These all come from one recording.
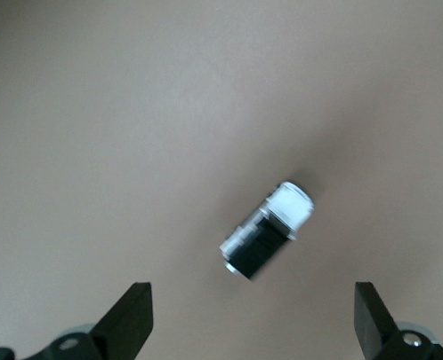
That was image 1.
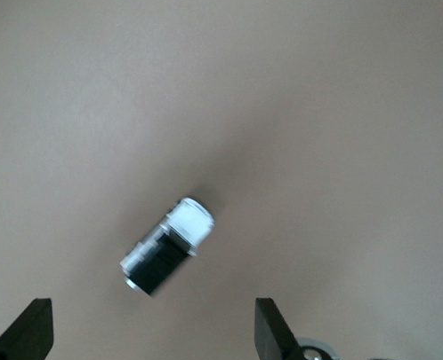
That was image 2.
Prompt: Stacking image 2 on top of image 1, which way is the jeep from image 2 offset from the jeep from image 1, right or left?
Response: left

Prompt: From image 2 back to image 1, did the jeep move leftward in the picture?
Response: no

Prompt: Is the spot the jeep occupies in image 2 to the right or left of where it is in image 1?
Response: left

